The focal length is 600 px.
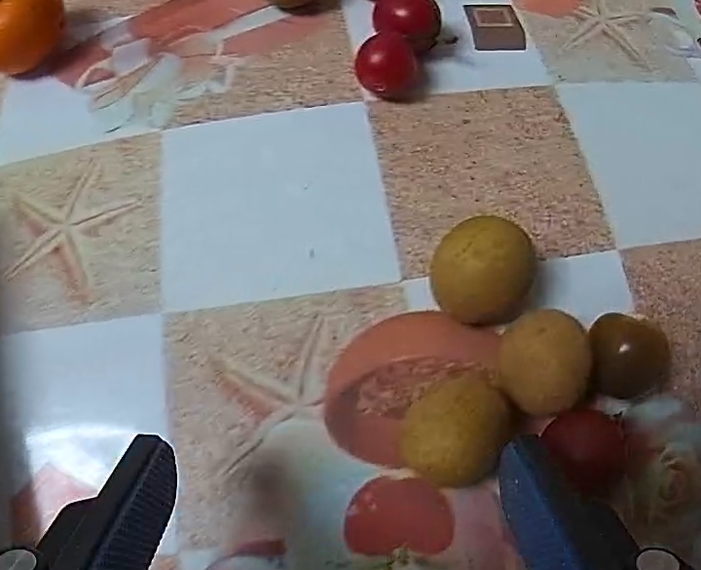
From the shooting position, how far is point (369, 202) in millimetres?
172

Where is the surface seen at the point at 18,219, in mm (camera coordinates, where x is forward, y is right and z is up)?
(171, -106, 21)

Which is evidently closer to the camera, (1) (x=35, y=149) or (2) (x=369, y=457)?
(2) (x=369, y=457)

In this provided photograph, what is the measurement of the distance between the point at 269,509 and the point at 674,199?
152mm

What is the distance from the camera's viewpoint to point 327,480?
0.463ft

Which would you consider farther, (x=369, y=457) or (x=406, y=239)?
(x=406, y=239)

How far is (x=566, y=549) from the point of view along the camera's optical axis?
0.08 m

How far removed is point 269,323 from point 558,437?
79mm

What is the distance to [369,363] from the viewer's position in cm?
15.3

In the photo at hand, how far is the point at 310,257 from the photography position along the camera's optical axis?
0.540 ft

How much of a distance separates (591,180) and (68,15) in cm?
20.8

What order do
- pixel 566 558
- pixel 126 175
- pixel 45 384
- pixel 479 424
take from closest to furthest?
pixel 566 558, pixel 479 424, pixel 45 384, pixel 126 175

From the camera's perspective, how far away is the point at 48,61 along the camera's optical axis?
19.8cm

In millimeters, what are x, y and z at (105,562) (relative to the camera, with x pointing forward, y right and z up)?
(76, -36, -41)

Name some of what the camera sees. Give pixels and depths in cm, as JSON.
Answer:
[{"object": "bench", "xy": [292, 206], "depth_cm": 17.1}, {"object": "red cherry tomato", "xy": [581, 446], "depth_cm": 12.6}]

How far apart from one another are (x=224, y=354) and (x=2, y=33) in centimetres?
14.2

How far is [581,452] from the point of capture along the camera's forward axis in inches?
4.97

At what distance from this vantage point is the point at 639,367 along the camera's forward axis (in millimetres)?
134
